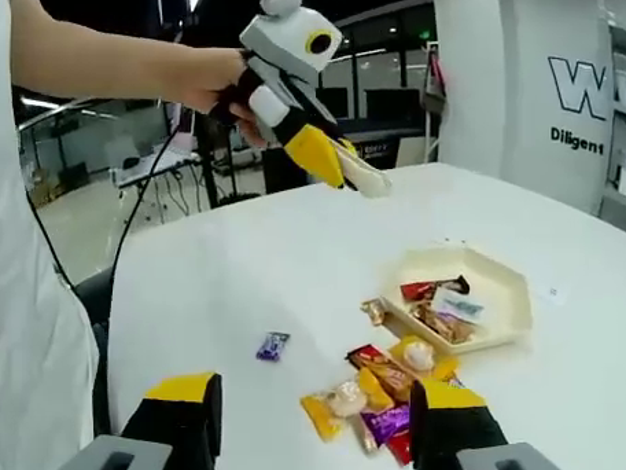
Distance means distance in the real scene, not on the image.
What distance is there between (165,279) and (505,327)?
0.52 metres

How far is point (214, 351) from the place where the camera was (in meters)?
0.30

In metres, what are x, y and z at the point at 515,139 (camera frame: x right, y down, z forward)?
(1.773, -0.859, 1.995)

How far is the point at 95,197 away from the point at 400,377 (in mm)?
5427

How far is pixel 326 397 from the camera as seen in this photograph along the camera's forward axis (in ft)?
0.78

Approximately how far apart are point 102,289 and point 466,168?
269.9cm

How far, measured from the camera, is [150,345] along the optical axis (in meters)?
0.31

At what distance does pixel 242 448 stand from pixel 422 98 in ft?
9.19

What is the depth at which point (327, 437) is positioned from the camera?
8.09 inches

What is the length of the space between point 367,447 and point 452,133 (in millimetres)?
2675

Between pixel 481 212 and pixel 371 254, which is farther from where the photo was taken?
pixel 481 212

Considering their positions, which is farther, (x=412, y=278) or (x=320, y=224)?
(x=320, y=224)

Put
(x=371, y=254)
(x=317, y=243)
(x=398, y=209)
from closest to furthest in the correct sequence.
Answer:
(x=371, y=254)
(x=317, y=243)
(x=398, y=209)

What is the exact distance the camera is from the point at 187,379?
90 millimetres

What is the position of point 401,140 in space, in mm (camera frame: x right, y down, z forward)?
(782, -837, 2394)

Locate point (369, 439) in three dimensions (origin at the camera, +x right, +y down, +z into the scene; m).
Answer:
(0.048, 0.168, 0.193)

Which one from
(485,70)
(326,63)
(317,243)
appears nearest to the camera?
(326,63)

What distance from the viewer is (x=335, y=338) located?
31.9 cm

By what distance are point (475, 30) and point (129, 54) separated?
8.799ft

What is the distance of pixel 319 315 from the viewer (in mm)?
358

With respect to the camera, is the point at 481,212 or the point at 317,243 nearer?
the point at 317,243

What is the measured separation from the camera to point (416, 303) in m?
0.35

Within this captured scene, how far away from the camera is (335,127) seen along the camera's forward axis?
0.822 ft
